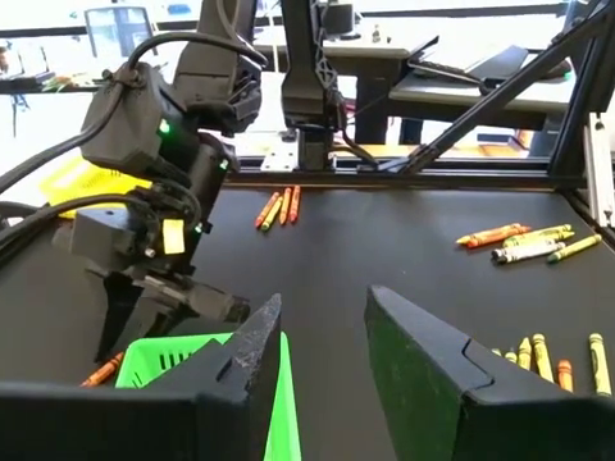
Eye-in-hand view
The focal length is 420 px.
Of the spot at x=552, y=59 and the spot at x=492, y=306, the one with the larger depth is the spot at x=552, y=59.
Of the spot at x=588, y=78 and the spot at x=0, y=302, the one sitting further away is the spot at x=588, y=78.
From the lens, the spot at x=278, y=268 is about 46.2 cm away.
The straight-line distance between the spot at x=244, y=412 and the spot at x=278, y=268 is 40.1 cm.
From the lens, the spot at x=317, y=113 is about 60.4 cm away.
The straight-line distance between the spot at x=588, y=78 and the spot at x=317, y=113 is 34.7 cm.
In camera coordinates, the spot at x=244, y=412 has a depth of 6.1 cm.
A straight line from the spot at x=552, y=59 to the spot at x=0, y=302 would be 70.3 cm long.
